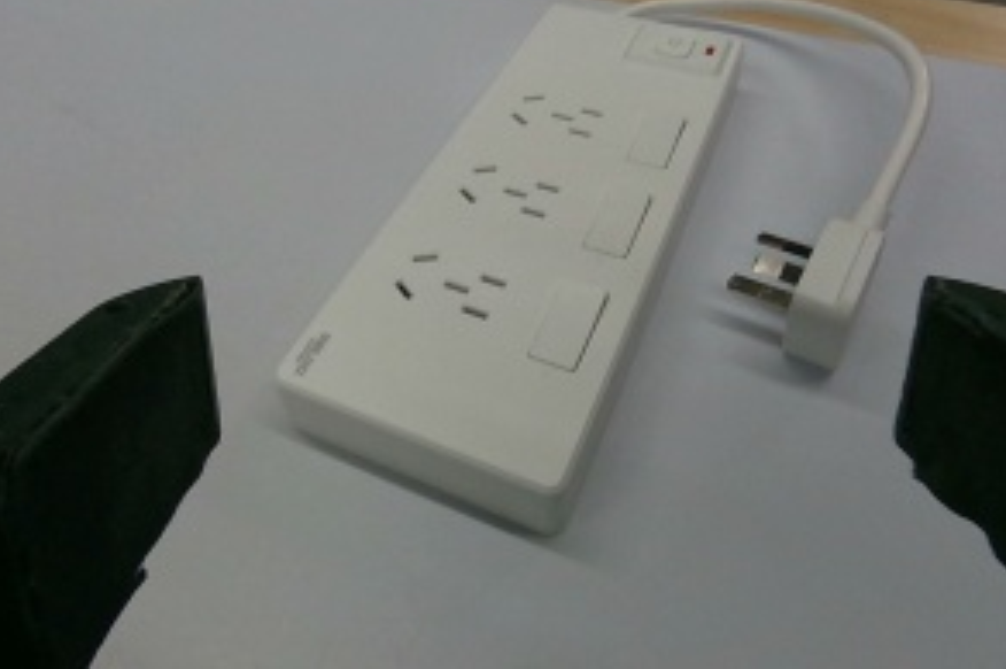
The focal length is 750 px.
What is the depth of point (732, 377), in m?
0.226
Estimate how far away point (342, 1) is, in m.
0.388
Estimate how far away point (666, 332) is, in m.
0.239
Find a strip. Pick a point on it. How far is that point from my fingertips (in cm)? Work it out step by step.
Where the fingertips would meet: at (547, 298), depth ≈ 11.2 cm
Strip: at (518, 274), depth ≈ 22.5 cm
Forward = object depth − fingertip depth = 22.5 − 11.2 = 11.3 cm
Right of the fingertips ≈ 0.0 cm
Down from the fingertips ≈ -0.1 cm
Distance = √(forward² + right² + down²) = √(11.3² + 0.0² + (-0.1)²) = 11.3 cm
